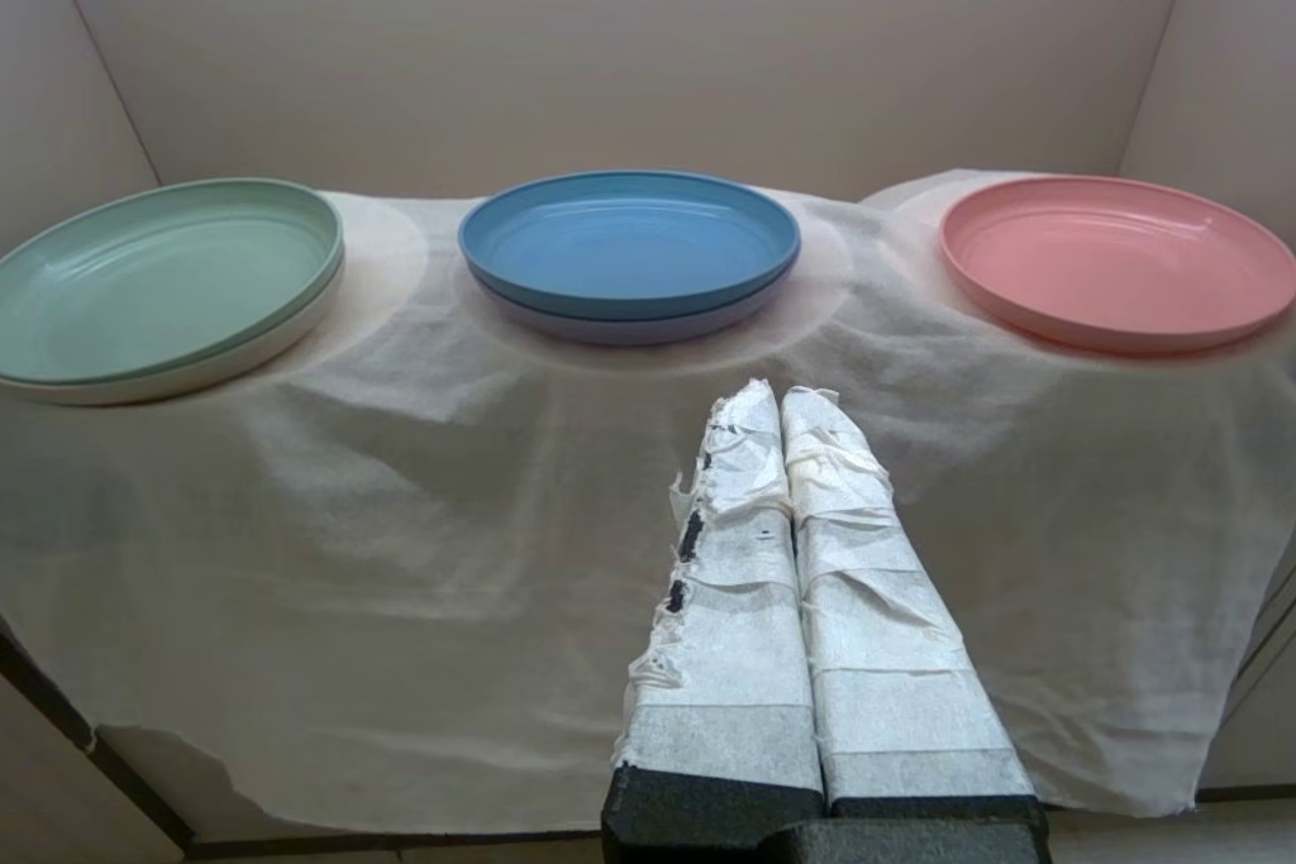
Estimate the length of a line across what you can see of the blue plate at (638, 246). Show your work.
Physical size ~ 19.3 cm
Edge pixels: (461, 246), (799, 246)
Size in pixels = 799 - 461 = 338 px
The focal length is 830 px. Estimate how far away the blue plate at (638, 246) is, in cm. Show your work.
Distance = focal length * physical size / size in pixels = 830 * 19.3 / 338 = 47.4 cm
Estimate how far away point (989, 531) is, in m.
0.446
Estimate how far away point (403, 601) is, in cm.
41.5
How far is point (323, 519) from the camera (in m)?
0.406
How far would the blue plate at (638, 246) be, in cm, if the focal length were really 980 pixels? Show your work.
Distance = focal length * physical size / size in pixels = 980 * 19.3 / 338 = 56.0 cm
